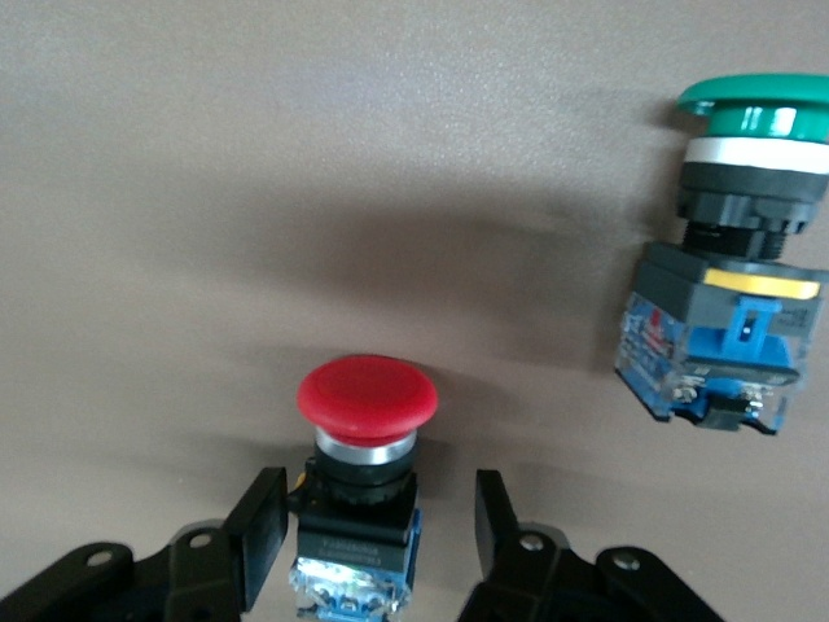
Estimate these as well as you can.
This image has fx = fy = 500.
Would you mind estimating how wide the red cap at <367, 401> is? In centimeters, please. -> ~3.8 cm
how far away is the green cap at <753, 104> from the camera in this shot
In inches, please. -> ~4.2 in
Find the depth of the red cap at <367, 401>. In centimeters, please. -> ~13.5 cm
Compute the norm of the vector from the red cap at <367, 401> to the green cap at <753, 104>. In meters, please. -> ~0.113 m
